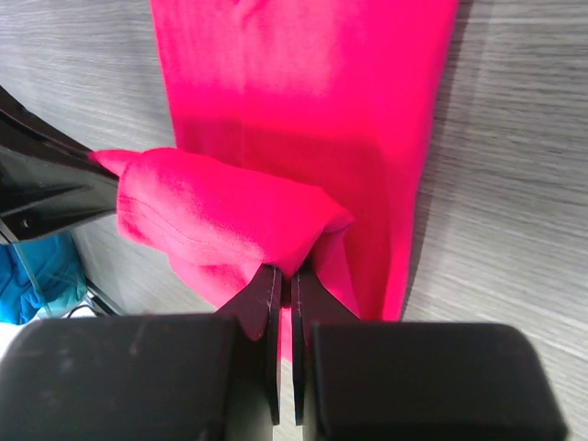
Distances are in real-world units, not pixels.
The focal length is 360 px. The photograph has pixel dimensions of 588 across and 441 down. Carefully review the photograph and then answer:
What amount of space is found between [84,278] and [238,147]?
0.560 meters

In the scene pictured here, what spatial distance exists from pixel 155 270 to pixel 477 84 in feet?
1.226

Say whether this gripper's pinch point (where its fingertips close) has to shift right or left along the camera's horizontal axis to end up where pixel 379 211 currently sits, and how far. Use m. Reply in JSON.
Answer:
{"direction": "right", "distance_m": 0.042}

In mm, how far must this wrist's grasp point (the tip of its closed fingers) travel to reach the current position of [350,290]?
45

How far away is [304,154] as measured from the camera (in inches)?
7.34

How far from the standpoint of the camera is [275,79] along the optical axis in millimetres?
181

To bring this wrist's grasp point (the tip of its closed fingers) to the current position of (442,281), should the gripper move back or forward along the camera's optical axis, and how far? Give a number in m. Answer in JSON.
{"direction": "forward", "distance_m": 0.022}

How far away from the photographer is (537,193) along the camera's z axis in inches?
5.14

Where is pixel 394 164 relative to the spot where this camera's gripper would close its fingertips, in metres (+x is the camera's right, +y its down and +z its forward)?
(0.046, -0.042, 0.006)

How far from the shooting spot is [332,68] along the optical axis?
0.158 metres

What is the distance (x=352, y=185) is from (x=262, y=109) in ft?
0.216

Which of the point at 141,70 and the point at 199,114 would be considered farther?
the point at 141,70

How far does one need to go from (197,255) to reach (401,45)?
4.67 inches

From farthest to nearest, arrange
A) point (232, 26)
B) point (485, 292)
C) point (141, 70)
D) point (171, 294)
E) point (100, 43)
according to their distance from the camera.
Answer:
point (171, 294)
point (100, 43)
point (141, 70)
point (232, 26)
point (485, 292)

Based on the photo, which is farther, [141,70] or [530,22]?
[141,70]

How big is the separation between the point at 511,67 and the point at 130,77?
0.863 ft

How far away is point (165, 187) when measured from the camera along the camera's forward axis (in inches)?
6.36

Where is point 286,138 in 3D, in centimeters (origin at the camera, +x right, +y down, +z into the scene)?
(-0.5, -4.3, 19.1)

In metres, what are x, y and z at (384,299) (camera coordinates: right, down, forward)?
(0.046, 0.041, 0.185)

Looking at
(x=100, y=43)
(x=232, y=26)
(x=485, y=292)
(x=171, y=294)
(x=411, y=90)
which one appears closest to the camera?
(x=411, y=90)

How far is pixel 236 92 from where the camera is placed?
20.3 cm

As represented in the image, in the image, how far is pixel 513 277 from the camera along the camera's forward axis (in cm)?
14.8

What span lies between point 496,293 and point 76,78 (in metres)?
0.390

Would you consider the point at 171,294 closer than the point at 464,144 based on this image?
No

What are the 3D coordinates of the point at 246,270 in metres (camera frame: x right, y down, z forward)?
(-0.019, 0.019, 0.138)

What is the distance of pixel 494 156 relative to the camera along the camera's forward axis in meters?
0.135

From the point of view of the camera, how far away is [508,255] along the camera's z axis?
14.6 centimetres
